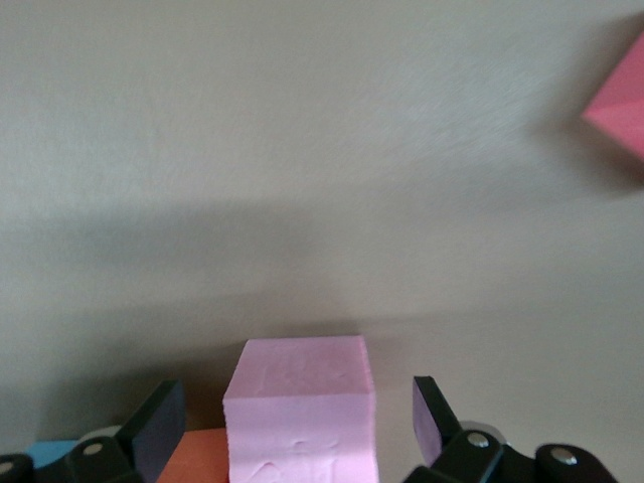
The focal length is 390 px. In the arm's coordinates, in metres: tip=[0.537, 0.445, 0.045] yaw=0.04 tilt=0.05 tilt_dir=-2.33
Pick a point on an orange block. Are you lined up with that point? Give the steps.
Orange block: pixel (192, 458)
Spot straight below the gripper: (298, 384)
Offset right in the picture ~ -0.056 m
Offset up in the picture ~ -0.050 m
Picture right, in the arm's axes = (cos(yaw), sin(yaw)) = (cos(0.04), sin(0.04)) = (0.999, 0.040)
Picture up, in the arm's axes = (-sin(yaw), cos(yaw)) = (-0.040, 0.999)
Move = offset right * picture right + offset up * picture up = -0.056 * (0.999, 0.040) + (-0.050) * (-0.040, 0.999) = (-0.054, -0.052) m
New position = tip + move = (0.537, 0.445) + (-0.054, -0.052) = (0.483, 0.393) m
Distance to move = sqrt((-0.054)**2 + (-0.052)**2) = 0.075 m
Lined up (within 0.02 m)? 0.075 >= 0.02, so no
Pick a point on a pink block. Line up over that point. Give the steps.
Pink block: pixel (299, 408)
Spot straight below the gripper: (298, 384)
Offset right in the picture ~ 0.002 m
Offset up in the picture ~ 0.001 m
Picture right, in the arm's axes = (cos(yaw), sin(yaw)) = (cos(0.04), sin(0.04)) = (0.999, 0.040)
Picture up, in the arm's axes = (-sin(yaw), cos(yaw)) = (-0.040, 0.999)
Move = offset right * picture right + offset up * picture up = 0.002 * (0.999, 0.040) + 0.001 * (-0.040, 0.999) = (0.002, 0.001) m
New position = tip + move = (0.537, 0.445) + (0.002, 0.001) = (0.539, 0.446) m
Distance to move = sqrt(0.002**2 + 0.001**2) = 0.002 m
Lined up already (within 0.02 m)? 0.002 < 0.02, so yes
